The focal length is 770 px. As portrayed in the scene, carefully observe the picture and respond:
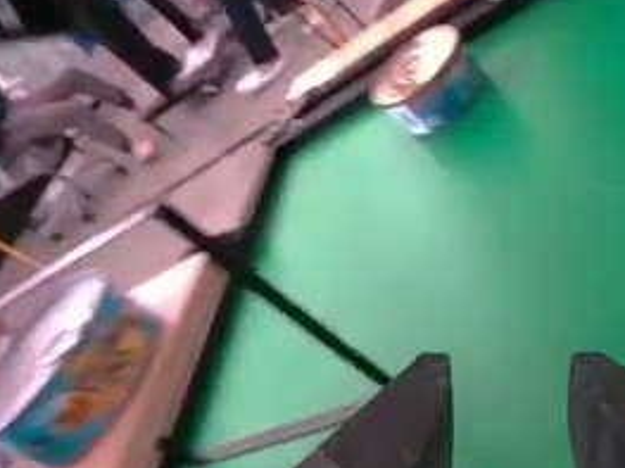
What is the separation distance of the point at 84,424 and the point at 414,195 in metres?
0.32

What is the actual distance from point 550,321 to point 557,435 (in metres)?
0.07

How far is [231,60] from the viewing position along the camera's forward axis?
4.75 m

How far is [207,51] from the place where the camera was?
4743 mm

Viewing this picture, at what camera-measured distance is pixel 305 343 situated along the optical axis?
0.56 metres

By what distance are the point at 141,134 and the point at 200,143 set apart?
89.6 cm

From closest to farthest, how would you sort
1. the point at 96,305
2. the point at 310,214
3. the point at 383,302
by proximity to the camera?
the point at 96,305, the point at 383,302, the point at 310,214

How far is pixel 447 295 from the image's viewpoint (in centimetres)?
47.0

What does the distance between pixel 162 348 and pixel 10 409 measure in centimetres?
6.3

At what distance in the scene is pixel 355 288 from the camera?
555 mm

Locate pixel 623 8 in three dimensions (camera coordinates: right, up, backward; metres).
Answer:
(0.221, 0.161, -0.522)

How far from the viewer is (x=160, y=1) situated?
489.5 centimetres

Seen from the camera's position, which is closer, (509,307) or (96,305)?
(96,305)

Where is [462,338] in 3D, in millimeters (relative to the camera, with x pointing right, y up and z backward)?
(86, -60, -434)

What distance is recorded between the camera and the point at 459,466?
1.235 feet

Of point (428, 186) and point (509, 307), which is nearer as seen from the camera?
point (509, 307)

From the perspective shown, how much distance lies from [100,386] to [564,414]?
0.20 m

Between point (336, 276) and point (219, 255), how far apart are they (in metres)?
0.22

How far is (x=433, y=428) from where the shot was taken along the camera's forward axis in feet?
0.26

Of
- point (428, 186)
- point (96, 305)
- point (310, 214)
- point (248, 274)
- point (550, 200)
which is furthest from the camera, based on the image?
point (310, 214)

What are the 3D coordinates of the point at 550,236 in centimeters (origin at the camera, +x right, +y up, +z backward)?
(13.8, -0.1, -43.1)

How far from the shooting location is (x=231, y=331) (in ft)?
2.16
